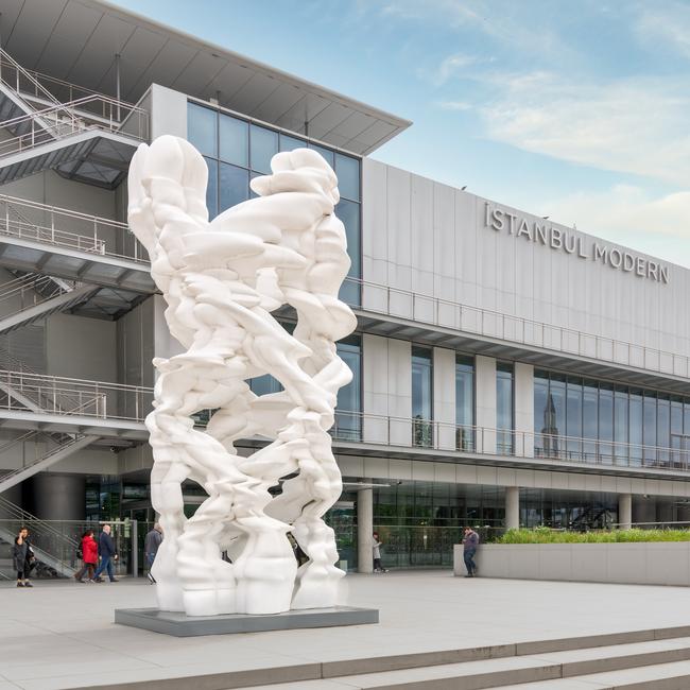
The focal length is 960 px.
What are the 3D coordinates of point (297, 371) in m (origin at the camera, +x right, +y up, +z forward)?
(-0.64, -0.35, 13.05)

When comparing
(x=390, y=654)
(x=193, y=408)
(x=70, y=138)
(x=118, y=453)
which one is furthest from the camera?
(x=118, y=453)

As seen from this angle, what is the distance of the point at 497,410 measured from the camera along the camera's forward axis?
35.8m

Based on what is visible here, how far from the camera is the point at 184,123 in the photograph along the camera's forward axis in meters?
27.6

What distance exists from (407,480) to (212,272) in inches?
817

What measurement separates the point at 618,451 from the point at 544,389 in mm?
5197

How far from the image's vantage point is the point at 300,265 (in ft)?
44.2

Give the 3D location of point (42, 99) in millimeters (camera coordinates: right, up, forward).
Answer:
(-9518, 7745, 30391)

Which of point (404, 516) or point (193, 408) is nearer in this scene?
point (193, 408)

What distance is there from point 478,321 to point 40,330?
1526 centimetres

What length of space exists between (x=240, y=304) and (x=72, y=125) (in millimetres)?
15127

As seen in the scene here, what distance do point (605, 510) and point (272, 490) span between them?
70.2 feet

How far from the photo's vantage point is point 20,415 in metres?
23.1

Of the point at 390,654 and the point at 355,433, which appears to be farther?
the point at 355,433

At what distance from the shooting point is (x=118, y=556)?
27.5 m

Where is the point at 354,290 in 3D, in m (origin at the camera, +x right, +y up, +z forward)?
(0.29, 1.76, 31.03)

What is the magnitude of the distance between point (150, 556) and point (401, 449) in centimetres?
969

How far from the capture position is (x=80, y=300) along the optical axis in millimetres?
27250

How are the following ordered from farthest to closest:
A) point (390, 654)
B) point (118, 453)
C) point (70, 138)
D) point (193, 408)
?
1. point (118, 453)
2. point (70, 138)
3. point (193, 408)
4. point (390, 654)

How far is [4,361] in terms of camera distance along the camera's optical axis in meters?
27.5

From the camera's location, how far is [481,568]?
27.2 meters

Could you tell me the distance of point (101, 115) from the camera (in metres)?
32.1
